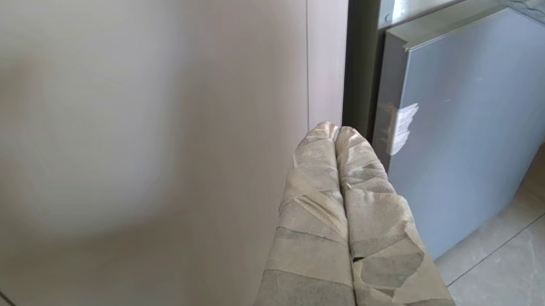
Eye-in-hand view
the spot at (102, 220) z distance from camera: 519 millimeters
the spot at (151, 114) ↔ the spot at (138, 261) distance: 242 millimeters
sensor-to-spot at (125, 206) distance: 527 millimeters
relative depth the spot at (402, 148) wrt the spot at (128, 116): 203 millimeters
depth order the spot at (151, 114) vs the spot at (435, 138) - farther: the spot at (435, 138)
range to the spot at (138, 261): 600 millimeters
